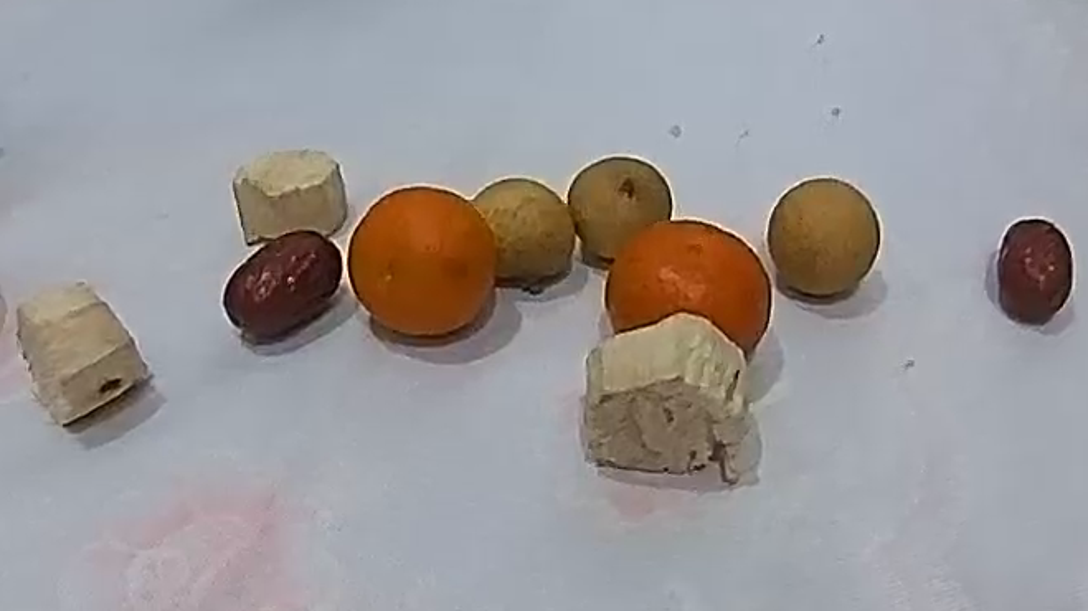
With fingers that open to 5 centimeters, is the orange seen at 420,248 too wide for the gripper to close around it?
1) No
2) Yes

1)

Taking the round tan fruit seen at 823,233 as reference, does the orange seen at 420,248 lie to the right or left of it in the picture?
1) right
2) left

2)

